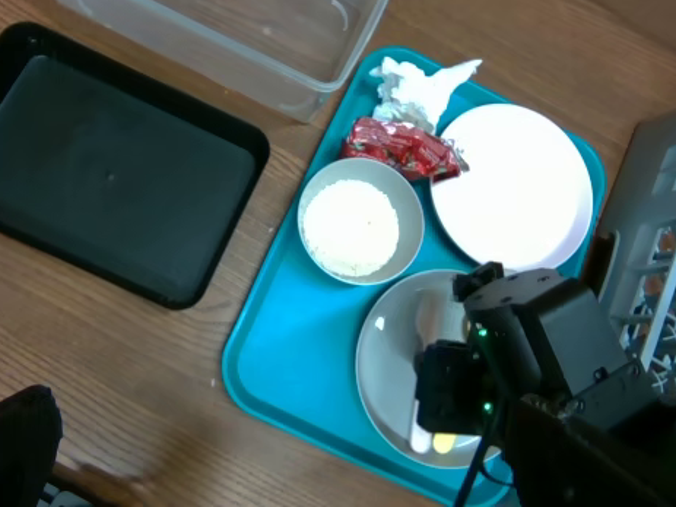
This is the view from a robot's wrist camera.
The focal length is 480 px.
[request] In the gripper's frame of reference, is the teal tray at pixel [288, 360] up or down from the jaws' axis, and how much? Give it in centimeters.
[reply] Down: 22 cm
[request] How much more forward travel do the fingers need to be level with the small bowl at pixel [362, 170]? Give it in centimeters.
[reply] 37 cm
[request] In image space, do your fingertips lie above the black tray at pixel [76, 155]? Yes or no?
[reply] No
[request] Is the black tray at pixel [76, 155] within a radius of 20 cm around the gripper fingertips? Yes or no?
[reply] No
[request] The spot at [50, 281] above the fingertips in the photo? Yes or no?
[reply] Yes
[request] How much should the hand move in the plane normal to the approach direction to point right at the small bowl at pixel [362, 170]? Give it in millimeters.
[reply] Right: 75 mm / down: 65 mm
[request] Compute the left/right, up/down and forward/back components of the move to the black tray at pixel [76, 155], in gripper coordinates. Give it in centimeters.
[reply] Left: 20 cm / down: 5 cm / forward: 38 cm
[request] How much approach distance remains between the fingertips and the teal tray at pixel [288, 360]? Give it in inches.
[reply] 11 in
